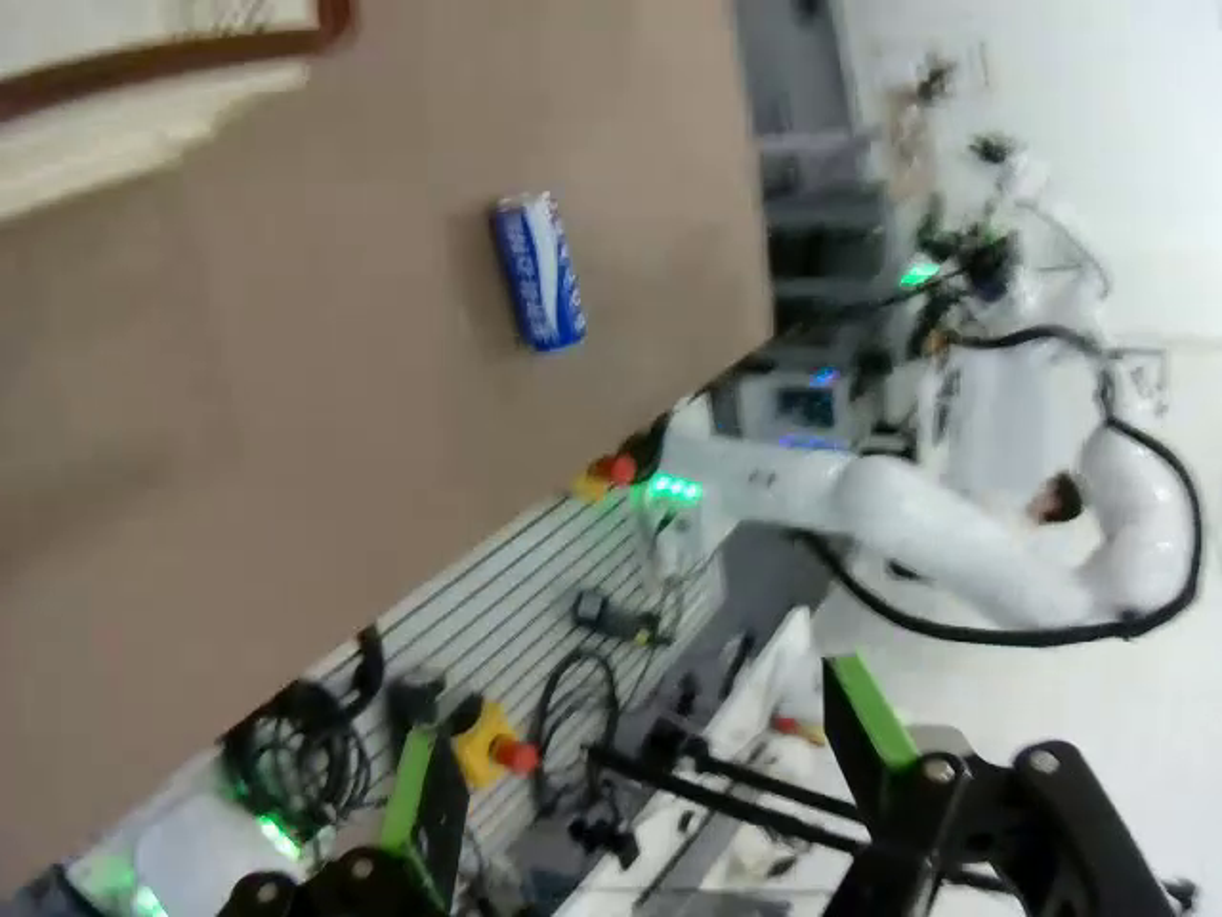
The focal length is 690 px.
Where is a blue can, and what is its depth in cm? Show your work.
Location: (527, 230)
Endpoints: (508, 280), (569, 264)
Size in the image = √((569 − 508)² + (280 − 264)²) = 63 px
Real size ≈ 5.2 cm
Distance = focal length × real size ÷ size in the image = 690 × 5.2 ÷ 63 = 57.0 cm
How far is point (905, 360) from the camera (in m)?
2.528
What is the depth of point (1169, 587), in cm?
66.9
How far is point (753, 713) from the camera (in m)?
1.231
